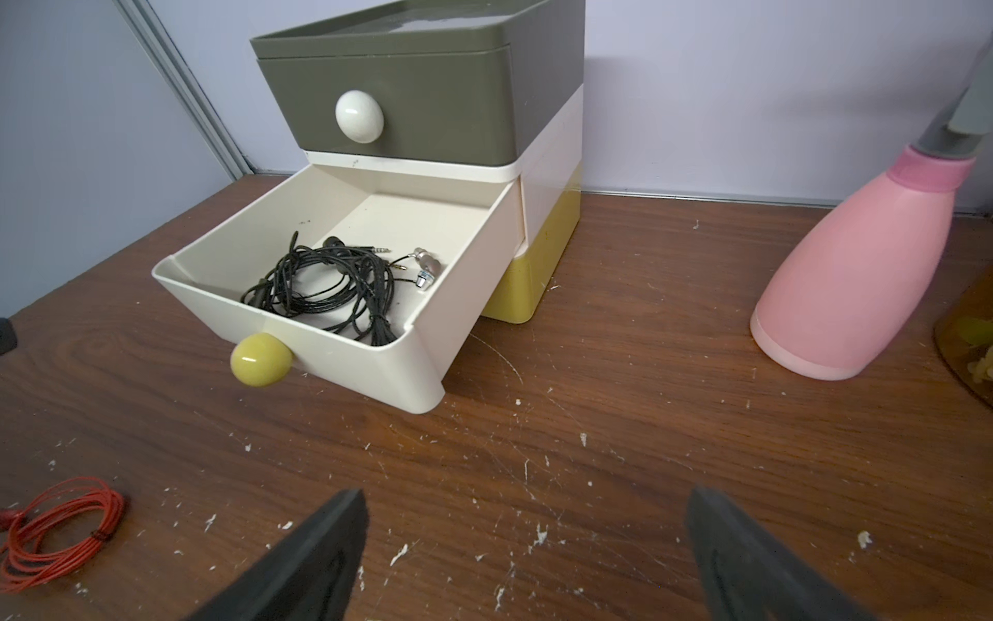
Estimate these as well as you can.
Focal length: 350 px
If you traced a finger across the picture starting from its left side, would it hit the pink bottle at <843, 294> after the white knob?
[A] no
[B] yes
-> B
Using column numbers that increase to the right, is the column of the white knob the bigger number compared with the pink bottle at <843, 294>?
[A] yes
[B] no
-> B
